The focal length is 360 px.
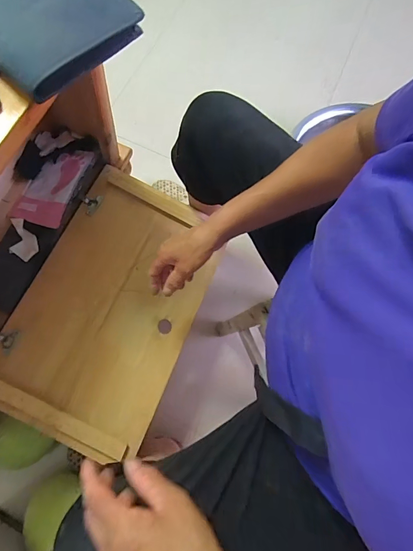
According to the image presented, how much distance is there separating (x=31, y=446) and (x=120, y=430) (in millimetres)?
207

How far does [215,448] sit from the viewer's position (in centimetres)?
44.9

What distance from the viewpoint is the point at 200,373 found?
34.06 inches

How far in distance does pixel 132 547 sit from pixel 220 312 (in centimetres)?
64.0

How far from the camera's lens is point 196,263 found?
464 mm

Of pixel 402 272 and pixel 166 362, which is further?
pixel 166 362

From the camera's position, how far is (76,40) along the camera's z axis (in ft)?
1.113

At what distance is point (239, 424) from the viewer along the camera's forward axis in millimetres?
471

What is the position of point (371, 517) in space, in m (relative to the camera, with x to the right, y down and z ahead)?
(0.096, 0.143, 0.253)

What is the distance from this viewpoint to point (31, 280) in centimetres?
61.5

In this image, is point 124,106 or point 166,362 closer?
point 166,362

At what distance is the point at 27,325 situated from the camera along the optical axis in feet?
1.967

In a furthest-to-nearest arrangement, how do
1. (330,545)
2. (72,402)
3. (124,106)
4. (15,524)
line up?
(124,106)
(15,524)
(72,402)
(330,545)

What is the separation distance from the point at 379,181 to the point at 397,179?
14 mm

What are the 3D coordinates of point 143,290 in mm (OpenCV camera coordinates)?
(-123, 23, 671)

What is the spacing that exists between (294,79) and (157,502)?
73.46 inches

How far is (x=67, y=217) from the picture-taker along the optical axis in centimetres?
65.9

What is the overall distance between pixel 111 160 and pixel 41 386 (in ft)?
1.474

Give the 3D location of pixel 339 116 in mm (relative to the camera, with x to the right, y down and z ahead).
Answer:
(342, -427, 949)

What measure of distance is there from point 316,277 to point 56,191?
550 mm

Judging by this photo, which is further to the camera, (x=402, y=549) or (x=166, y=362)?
(x=166, y=362)

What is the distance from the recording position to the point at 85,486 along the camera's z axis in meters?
0.311

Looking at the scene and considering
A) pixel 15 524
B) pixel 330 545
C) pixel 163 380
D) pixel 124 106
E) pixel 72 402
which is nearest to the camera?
pixel 330 545
